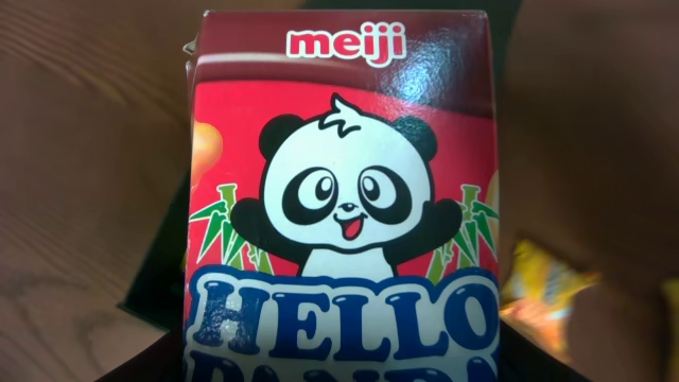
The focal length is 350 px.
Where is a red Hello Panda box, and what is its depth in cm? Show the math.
Location: (341, 292)
Edges: (191, 196), (498, 196)
Apparent span = 498 − 191 = 307 px
True span ≈ 5.8 cm
Depth = focal length × true span ÷ apparent span = 350 × 5.8 ÷ 307 = 6.6 cm
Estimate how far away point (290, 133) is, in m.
0.066
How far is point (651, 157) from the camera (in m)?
0.299
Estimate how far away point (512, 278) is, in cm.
27.7
